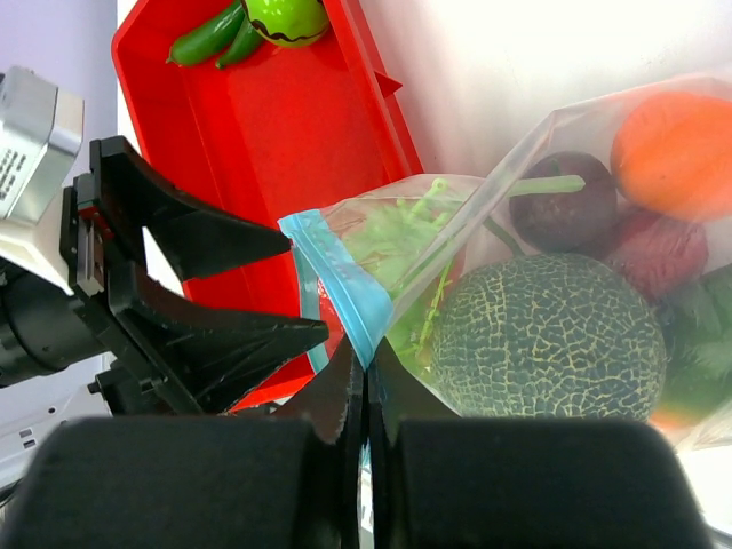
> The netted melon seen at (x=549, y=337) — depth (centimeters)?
around 20.0 cm
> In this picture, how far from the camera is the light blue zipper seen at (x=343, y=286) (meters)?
around 0.128 m
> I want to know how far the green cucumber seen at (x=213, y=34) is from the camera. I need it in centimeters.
around 47.6 cm
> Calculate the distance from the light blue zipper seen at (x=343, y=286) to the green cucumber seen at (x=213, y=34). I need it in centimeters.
around 46.6 cm
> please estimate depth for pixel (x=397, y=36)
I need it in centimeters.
around 38.6 cm
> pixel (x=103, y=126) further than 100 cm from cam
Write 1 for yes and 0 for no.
0
